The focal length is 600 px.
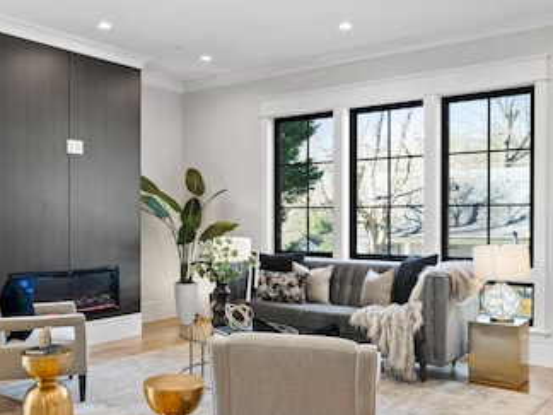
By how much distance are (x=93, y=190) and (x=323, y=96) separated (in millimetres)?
2672

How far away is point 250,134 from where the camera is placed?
7176mm

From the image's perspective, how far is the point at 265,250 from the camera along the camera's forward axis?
6998 mm

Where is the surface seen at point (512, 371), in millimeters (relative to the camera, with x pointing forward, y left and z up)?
(4576, -1752, -1227)

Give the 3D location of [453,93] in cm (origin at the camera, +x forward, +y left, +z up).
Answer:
(588, -167, 108)

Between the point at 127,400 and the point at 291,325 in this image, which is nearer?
the point at 127,400

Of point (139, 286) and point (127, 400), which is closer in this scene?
point (127, 400)

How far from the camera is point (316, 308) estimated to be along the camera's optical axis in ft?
17.4

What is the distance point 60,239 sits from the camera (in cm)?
563

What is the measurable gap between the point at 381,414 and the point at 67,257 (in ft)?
11.0

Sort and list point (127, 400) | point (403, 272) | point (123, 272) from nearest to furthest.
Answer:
point (127, 400), point (403, 272), point (123, 272)

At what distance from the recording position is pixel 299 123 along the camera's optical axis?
23.0ft

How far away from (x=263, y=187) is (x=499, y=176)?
2.58 meters

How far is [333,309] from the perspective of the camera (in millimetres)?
5259

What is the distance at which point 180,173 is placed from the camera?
7.69 metres

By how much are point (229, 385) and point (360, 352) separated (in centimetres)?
55

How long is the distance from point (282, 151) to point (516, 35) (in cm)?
274

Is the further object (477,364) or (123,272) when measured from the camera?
(123,272)

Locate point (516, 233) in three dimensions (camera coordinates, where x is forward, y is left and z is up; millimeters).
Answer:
(5645, -2174, -240)

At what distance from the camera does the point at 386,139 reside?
643 centimetres

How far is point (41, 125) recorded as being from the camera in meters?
5.49

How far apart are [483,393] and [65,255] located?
3866mm

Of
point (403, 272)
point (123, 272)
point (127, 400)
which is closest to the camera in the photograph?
point (127, 400)
